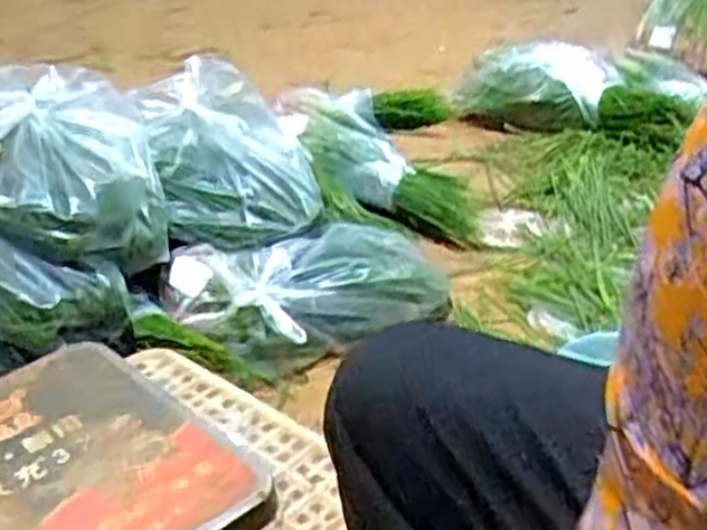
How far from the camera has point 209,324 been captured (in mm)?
1239

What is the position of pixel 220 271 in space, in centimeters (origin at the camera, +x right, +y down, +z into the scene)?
(-19.5, 0.9, 128.1)

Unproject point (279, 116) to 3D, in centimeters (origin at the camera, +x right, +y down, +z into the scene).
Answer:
(-13.5, -27.0, 158.6)

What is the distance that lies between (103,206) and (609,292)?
2.486ft

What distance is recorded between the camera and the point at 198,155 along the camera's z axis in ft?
4.501

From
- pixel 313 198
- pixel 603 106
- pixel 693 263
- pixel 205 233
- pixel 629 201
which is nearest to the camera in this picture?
pixel 693 263

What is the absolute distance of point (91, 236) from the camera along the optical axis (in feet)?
3.644

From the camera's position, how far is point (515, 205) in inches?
65.18

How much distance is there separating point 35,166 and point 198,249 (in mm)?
276

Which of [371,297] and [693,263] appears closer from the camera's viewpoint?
[693,263]

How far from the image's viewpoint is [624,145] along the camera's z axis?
1788 mm

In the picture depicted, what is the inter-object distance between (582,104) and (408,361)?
4.780ft

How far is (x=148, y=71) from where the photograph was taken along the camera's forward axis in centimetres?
282.1

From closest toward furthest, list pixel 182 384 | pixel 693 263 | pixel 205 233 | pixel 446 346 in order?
pixel 693 263
pixel 446 346
pixel 182 384
pixel 205 233

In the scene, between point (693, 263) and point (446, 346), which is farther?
point (446, 346)

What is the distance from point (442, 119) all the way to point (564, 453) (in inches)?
49.96

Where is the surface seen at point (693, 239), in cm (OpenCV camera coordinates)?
(9.7, -0.7, 25.3)

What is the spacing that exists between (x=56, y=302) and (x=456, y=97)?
3.791ft

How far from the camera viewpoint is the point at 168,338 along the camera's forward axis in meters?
1.184

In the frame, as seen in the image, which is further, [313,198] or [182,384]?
[313,198]

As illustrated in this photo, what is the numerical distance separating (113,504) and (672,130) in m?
1.483

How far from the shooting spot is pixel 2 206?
1.083 meters

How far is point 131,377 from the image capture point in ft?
2.836
